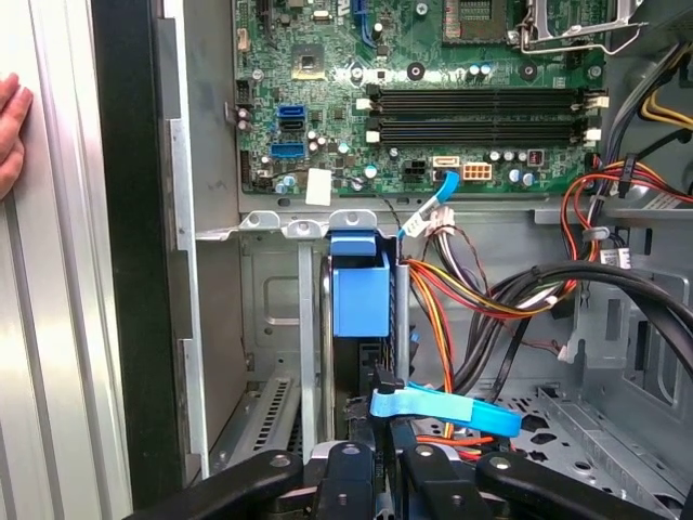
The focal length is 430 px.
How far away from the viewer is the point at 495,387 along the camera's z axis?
0.318m

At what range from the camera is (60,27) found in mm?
306

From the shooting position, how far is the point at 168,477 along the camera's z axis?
0.156 m

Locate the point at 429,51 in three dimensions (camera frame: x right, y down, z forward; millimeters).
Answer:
(56, -145, 290)

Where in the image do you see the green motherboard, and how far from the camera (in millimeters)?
(434, 98), 289 millimeters

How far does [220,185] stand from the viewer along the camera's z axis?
0.261 meters

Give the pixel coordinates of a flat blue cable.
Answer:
(443,410)

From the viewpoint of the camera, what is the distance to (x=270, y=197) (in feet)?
1.012

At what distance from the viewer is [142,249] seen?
0.145 m

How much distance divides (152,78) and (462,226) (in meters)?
0.233

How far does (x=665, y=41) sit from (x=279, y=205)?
0.275 metres

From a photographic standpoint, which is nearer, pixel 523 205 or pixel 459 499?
pixel 459 499

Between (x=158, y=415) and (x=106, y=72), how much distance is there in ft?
0.388

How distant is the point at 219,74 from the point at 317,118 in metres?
0.069

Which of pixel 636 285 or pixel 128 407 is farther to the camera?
pixel 636 285

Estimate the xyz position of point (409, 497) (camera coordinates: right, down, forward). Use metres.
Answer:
(0.015, 0.056, 0.102)

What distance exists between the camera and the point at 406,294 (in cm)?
17.6

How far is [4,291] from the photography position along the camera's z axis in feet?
1.091

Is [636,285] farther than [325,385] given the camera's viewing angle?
Yes
